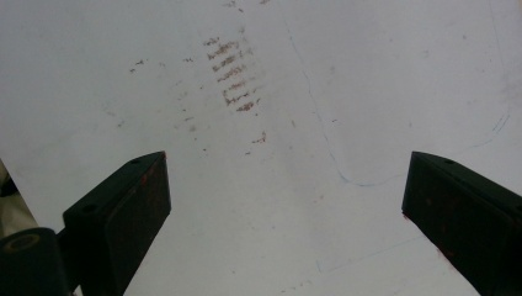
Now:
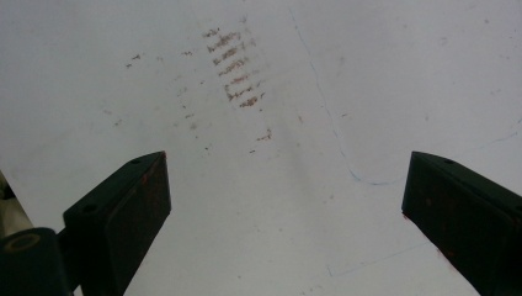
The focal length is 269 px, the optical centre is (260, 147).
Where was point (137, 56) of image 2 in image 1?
[140, 61]
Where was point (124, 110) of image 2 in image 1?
[127, 112]
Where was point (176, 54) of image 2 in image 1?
[178, 61]
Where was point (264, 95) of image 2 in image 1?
[259, 100]
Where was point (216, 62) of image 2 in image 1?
[215, 69]
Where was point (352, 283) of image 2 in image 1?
[340, 278]
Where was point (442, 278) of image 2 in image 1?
[424, 274]
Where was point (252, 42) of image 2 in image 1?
[250, 51]
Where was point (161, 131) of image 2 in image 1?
[162, 132]
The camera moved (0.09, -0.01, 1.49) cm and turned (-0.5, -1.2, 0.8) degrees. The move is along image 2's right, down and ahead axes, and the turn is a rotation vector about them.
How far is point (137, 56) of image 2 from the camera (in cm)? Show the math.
In image 1: (140, 61)
Lens distortion: small
With the camera's turn undone = (140, 61) rotated by (0.5, 1.2, -0.8) degrees = (145, 61)
Shift in x = 145 - 137 = 8 px, too small to triangulate
Depth by eye ≈ 22.6 cm
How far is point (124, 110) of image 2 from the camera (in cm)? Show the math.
In image 1: (127, 112)
Lens distortion: small
With the camera's turn undone = (127, 112) rotated by (0.5, 1.2, -0.8) degrees = (133, 112)
Shift in x = 133 - 124 = 9 px, too small to triangulate
Depth by eye ≈ 23.4 cm
